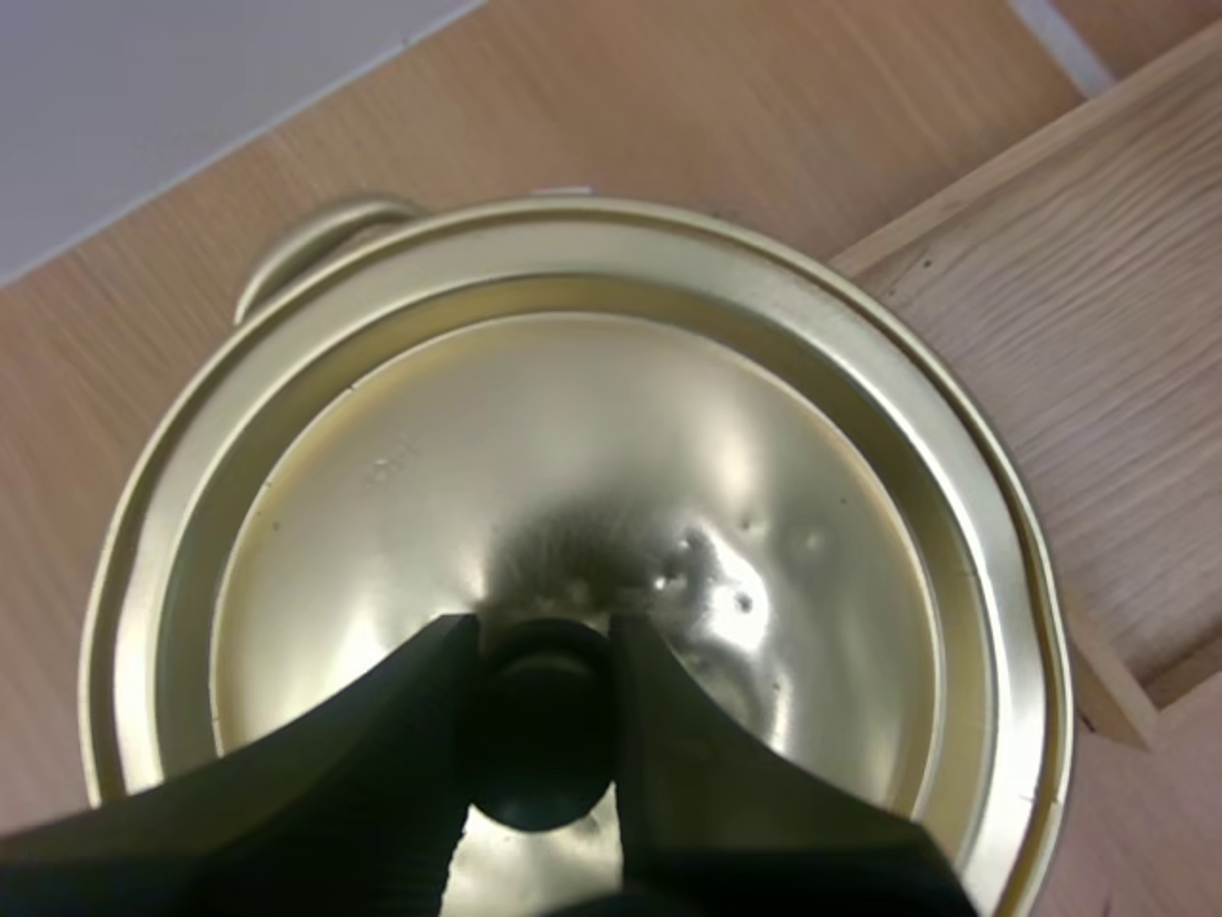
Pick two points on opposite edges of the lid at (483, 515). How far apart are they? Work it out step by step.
True size ≈ 16.4 cm
Endpoints: (137, 472), (1050, 586)
Size in pixels = √((1050 - 137)² + (586 - 472)²) = 920 px
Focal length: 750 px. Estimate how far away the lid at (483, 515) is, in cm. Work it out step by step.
Distance from the camera = focal length × true size / size in pixels = 750 × 16.4 / 920 = 13.4 cm
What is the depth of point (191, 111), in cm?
24.7
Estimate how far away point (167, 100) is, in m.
0.25
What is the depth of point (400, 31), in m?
0.25
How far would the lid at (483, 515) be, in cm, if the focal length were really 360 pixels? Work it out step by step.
Distance from the camera = focal length × true size / size in pixels = 360 × 16.4 / 920 = 6.4 cm
